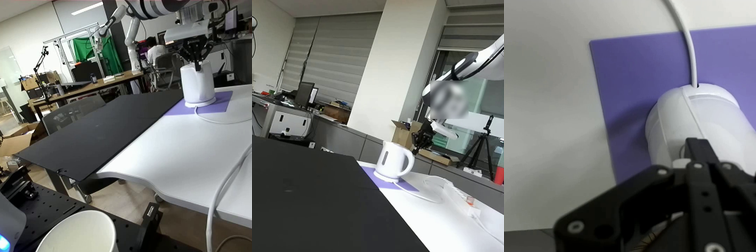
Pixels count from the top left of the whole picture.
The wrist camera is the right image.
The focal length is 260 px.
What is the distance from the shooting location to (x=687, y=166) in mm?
126

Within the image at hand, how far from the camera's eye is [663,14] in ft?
0.917

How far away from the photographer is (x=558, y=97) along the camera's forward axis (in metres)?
0.338

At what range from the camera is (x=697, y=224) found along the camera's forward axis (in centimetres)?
7.8

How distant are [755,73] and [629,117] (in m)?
0.175

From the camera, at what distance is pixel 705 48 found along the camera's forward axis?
0.300m

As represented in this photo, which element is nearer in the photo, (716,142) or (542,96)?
(716,142)

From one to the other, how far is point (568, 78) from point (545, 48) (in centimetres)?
4.2

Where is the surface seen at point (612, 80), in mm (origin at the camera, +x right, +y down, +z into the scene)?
(-21, -57, 324)

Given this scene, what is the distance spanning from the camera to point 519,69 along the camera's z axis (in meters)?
0.315

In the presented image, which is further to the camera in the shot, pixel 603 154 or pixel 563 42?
pixel 603 154

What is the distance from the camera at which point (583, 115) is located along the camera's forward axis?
353 mm

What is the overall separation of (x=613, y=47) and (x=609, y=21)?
0.097 feet

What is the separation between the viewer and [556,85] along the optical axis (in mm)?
328

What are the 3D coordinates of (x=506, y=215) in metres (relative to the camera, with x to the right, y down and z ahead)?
(-0.213, 0.155, 0.465)

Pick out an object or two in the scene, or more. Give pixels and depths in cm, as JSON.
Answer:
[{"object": "purple mat", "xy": [629, 70], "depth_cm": 31.6}]

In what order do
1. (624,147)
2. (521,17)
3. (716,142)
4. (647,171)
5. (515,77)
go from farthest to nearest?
(624,147) → (515,77) → (521,17) → (716,142) → (647,171)

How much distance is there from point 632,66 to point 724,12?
121mm
